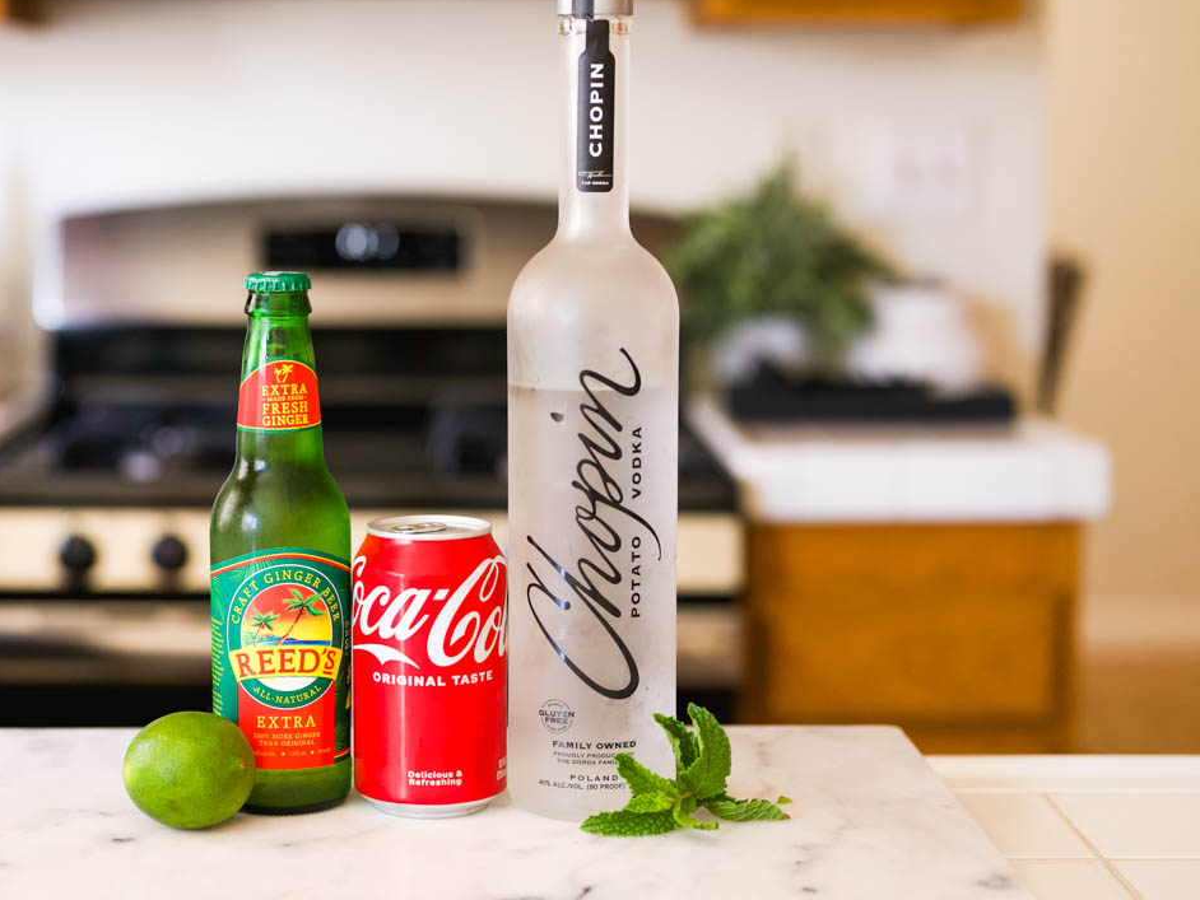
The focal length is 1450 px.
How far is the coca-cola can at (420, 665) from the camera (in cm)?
66.7
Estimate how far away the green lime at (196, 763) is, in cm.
66.3
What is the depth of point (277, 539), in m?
0.690
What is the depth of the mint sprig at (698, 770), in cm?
67.5
